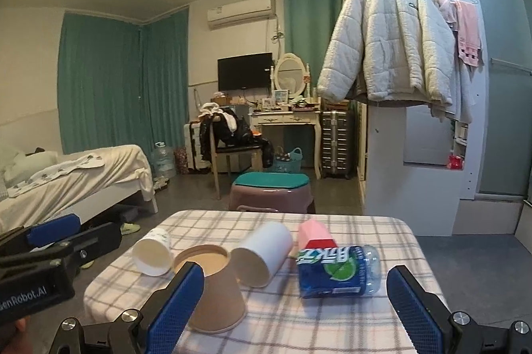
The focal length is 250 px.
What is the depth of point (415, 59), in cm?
88.7
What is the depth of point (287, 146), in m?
2.777
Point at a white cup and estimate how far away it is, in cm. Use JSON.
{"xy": [263, 254], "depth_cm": 32.9}
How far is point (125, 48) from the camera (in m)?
2.534
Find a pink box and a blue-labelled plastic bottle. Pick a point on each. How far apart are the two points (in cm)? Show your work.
Pink box: at (316, 236), depth: about 36.7 cm
Blue-labelled plastic bottle: at (336, 270), depth: about 29.8 cm
Offset in the image plane: about 3.8 cm
Depth offset = 36.7 - 29.8 = 6.9 cm
Distance = sqrt(offset in the image plane^2 + depth offset^2) = sqrt(3.8^2 + 6.9^2) = 7.9 cm
